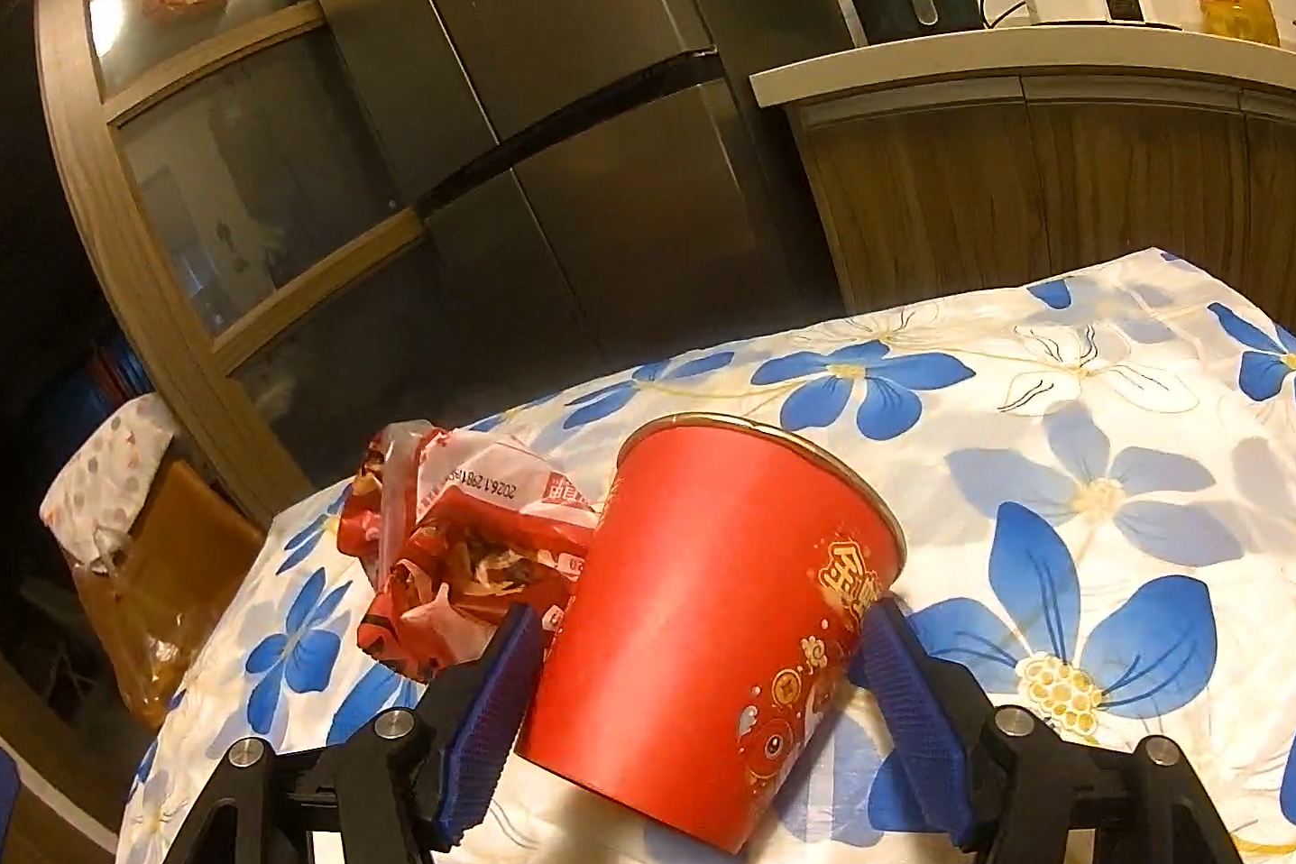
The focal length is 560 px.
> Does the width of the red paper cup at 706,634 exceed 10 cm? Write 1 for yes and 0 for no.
0
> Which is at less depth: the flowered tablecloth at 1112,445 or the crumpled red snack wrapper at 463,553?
The crumpled red snack wrapper.
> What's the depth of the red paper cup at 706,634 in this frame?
I'd estimate 10 cm.
